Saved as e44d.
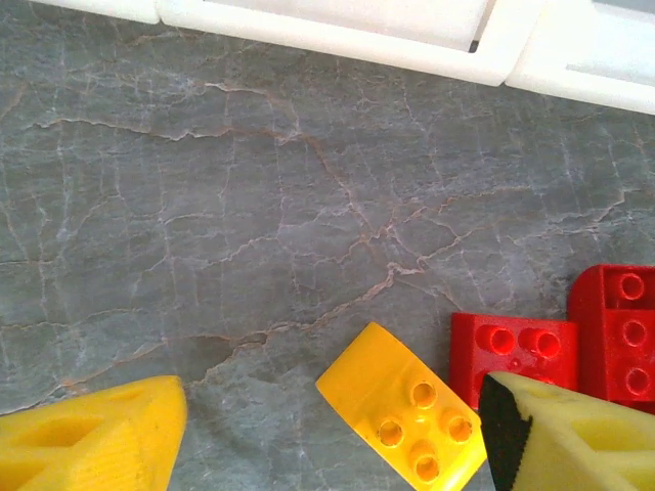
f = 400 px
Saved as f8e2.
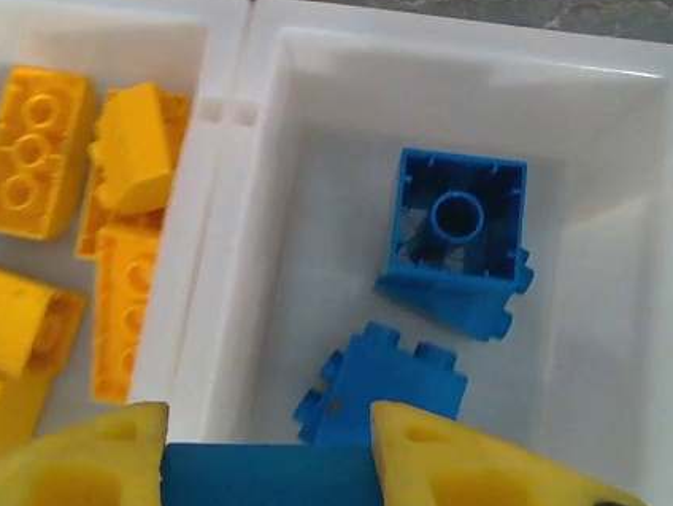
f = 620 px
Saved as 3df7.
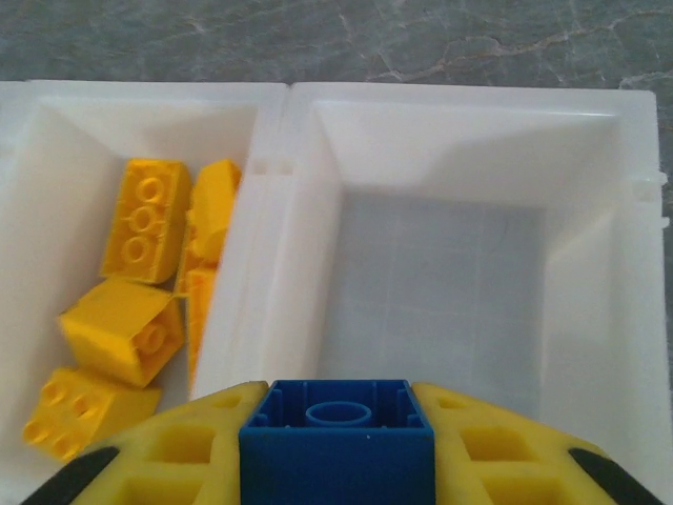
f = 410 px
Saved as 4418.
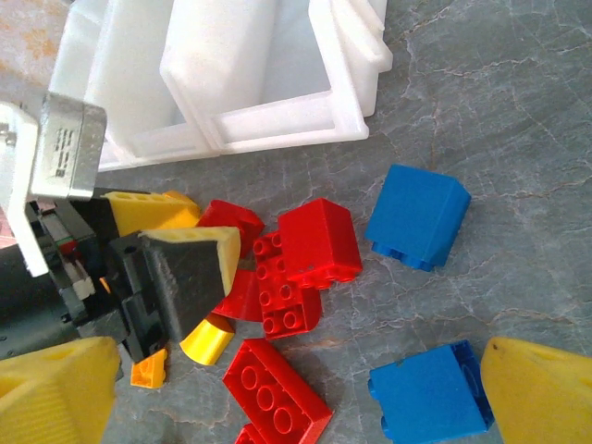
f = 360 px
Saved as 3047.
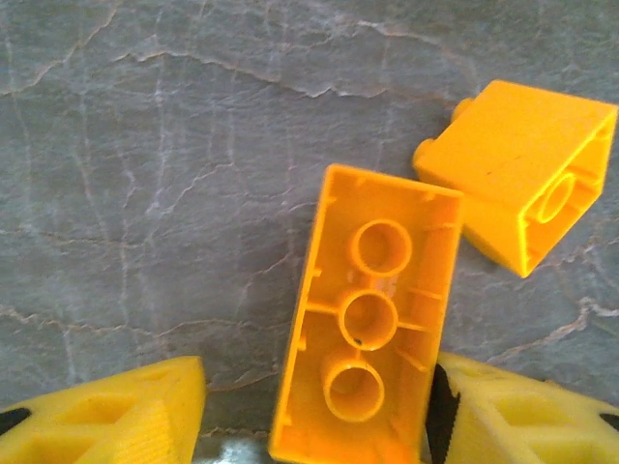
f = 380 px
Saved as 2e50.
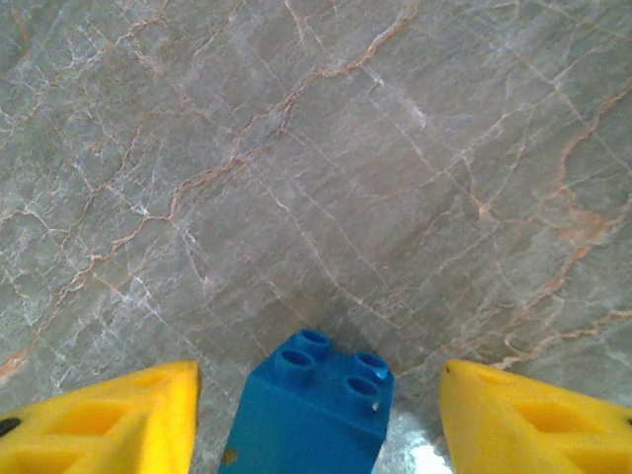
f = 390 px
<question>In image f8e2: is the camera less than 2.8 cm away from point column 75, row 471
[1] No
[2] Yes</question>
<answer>[1]</answer>
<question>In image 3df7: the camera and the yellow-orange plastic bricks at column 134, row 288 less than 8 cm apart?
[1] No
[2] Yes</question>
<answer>[1]</answer>
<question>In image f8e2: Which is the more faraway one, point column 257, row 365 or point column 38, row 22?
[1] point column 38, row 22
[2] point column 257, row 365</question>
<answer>[2]</answer>
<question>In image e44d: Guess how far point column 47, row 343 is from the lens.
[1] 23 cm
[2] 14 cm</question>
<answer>[2]</answer>
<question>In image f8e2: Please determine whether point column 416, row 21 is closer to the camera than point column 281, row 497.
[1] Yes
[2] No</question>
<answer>[2]</answer>
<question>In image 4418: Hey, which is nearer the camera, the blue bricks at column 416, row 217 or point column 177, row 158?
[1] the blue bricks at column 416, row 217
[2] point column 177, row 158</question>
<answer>[1]</answer>
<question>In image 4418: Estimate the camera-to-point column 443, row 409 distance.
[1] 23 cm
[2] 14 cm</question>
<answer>[2]</answer>
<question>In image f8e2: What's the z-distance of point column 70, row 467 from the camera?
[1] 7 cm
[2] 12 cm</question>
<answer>[1]</answer>
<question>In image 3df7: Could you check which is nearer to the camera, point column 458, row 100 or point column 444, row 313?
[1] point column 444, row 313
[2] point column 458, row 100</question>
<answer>[2]</answer>
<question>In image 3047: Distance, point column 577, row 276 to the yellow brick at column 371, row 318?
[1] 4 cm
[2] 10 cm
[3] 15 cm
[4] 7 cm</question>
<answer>[4]</answer>
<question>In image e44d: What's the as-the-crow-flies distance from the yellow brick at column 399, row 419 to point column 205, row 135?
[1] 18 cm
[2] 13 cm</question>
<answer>[2]</answer>
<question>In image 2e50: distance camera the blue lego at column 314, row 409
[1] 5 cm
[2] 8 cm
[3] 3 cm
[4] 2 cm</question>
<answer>[2]</answer>
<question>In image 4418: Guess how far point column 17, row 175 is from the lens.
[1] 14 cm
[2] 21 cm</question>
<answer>[1]</answer>
